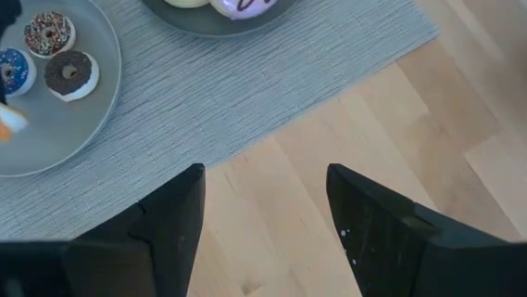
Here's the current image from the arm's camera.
| the dark plate at (208, 23) depth along approach from fingertips (meters) | 0.223 |
| required lateral move for the dark plate at (208, 23) | left |
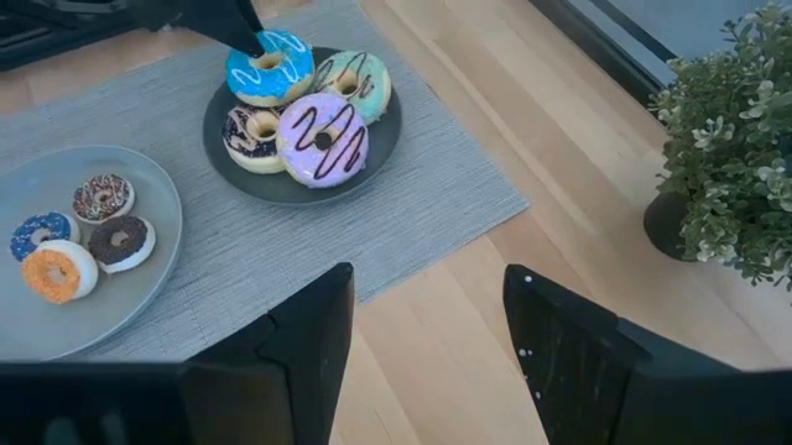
| the chocolate donut at (121, 241) depth along approach from fingertips (meters) | 0.211 |
| required lateral move for the dark plate at (274, 187) | left |
